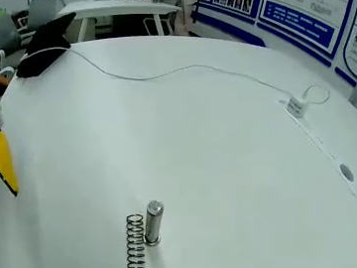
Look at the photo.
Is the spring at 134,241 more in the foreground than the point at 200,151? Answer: Yes.
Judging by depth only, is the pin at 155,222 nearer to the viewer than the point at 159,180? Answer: Yes.
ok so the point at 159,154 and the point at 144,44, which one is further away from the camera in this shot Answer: point at 144,44
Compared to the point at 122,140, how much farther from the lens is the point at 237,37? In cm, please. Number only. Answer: 260.6
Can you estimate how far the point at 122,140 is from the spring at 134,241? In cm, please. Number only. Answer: 13.5
